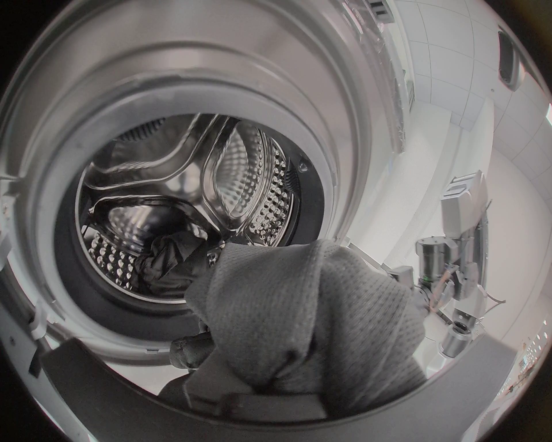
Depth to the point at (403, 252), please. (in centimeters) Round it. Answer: Approx. 183 centimeters
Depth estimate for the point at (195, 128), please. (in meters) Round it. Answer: Approx. 0.27 meters
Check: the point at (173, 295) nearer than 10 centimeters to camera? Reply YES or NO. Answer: NO
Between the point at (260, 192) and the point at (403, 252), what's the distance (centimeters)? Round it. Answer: Approx. 248 centimeters
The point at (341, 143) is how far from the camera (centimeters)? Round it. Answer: Approx. 14 centimeters
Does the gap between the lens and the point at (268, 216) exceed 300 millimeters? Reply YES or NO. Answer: YES
